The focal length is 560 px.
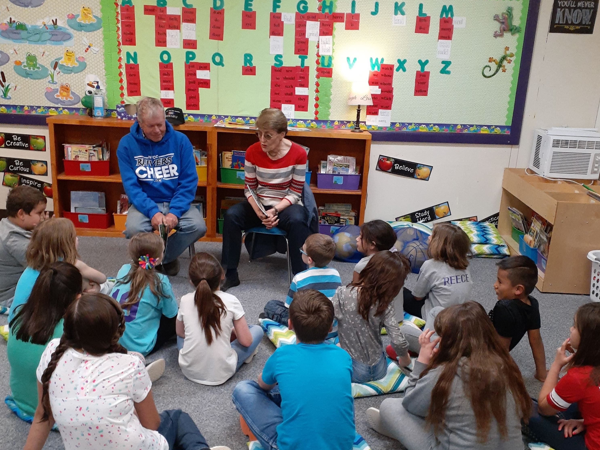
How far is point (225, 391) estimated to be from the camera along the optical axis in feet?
7.95

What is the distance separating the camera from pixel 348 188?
169 inches

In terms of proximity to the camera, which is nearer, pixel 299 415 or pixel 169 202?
pixel 299 415

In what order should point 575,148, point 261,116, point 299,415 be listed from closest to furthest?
point 299,415, point 261,116, point 575,148

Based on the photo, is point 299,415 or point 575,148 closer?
point 299,415

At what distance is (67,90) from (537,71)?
3625 millimetres

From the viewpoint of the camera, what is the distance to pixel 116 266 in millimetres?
3734

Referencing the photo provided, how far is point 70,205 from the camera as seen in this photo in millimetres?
4487

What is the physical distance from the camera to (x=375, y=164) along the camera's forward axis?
4493mm

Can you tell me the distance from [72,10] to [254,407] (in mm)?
3451

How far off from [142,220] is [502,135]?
9.30 ft

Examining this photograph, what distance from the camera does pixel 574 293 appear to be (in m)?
3.66

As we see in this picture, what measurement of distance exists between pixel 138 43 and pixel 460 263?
2.96 m

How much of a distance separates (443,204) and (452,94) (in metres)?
0.88

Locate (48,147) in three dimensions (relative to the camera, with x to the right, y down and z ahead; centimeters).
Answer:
(-201, -62, 444)

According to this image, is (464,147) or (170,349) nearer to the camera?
(170,349)

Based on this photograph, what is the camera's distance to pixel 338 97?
4320 mm

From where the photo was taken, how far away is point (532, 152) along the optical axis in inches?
173

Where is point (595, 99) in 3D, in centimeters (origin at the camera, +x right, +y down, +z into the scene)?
(230, -98, 433)

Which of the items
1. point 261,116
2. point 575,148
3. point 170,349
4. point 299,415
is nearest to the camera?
point 299,415

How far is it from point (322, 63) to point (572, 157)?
1.97 meters

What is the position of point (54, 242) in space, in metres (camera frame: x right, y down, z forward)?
(-1.09, 0.08, 2.46)

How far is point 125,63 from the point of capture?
13.9 feet
